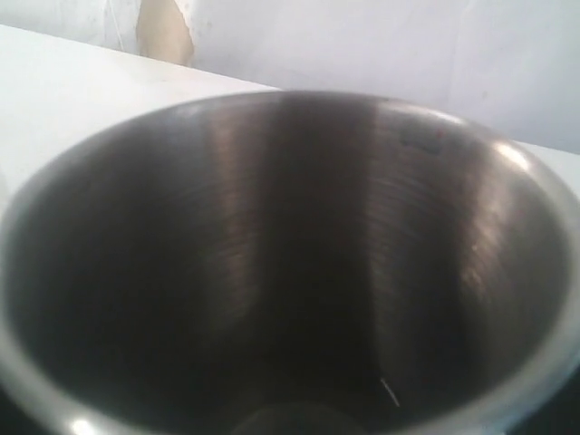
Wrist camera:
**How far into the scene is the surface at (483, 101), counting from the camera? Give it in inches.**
16.7 inches.

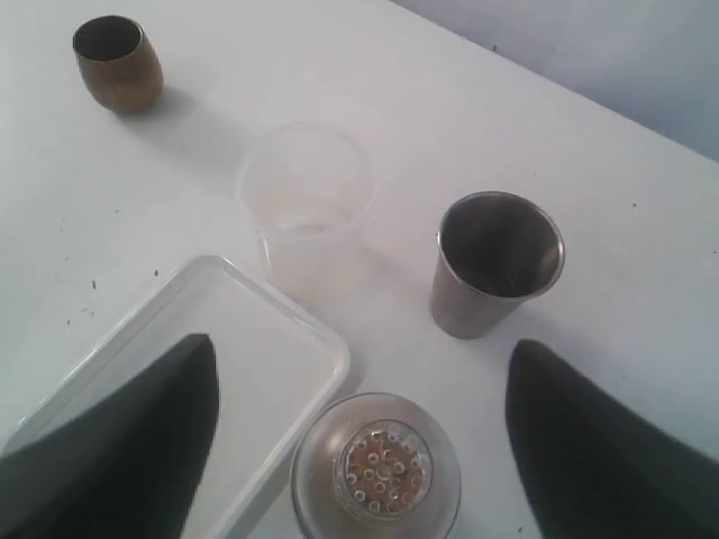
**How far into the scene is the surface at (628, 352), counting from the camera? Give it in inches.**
19.0 inches.

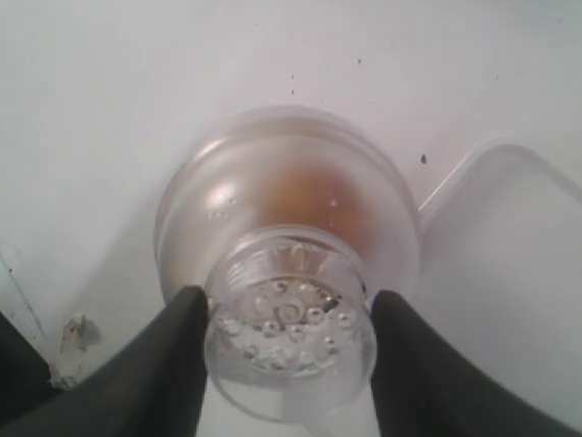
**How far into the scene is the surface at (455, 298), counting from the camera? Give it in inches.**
12.5 inches.

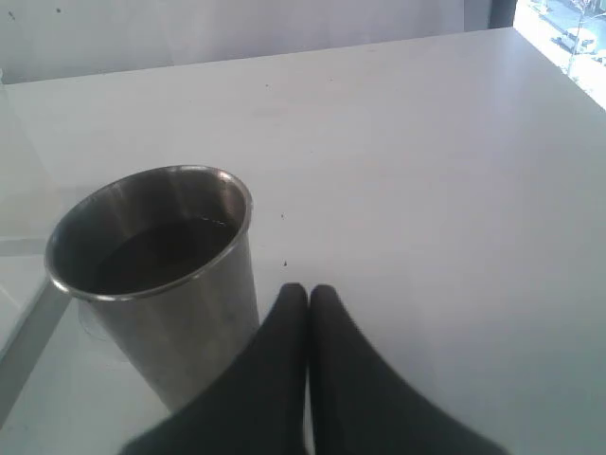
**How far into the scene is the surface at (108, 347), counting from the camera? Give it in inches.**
12.9 inches.

